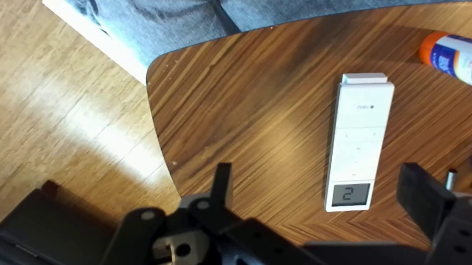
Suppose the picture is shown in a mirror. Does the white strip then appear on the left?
Yes.

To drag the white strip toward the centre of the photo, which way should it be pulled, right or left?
Left.

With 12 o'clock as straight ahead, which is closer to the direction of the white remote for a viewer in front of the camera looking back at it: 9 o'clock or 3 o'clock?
9 o'clock.

